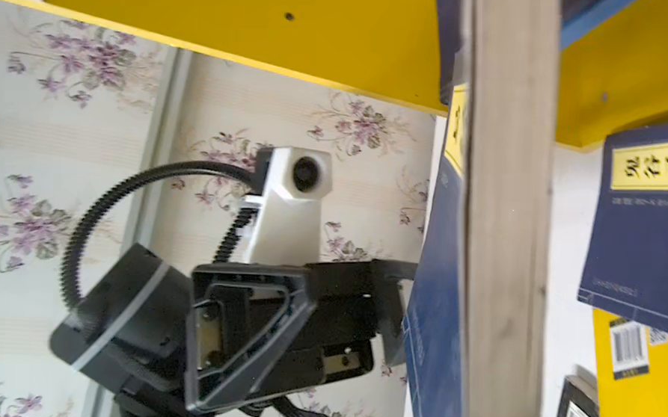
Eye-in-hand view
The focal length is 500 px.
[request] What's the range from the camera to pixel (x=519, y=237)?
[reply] Its depth is about 6.7 cm.
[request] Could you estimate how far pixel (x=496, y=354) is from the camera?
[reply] That's 7.0 cm.
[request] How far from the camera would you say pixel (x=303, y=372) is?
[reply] Roughly 31.1 cm from the viewpoint.
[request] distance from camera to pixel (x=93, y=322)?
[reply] The camera is 36.3 cm from pixel (x=93, y=322).
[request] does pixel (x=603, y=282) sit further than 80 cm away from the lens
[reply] No.
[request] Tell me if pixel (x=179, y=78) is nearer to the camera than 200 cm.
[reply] Yes.
